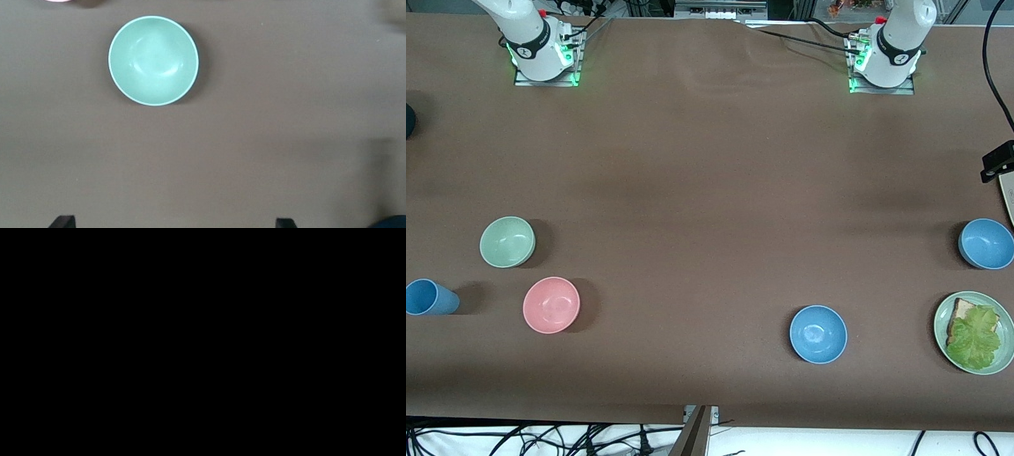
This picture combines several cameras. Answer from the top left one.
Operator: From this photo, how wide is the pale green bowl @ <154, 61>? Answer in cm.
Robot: 13.5 cm wide.
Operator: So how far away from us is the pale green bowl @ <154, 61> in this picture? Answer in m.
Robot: 0.560 m or so.
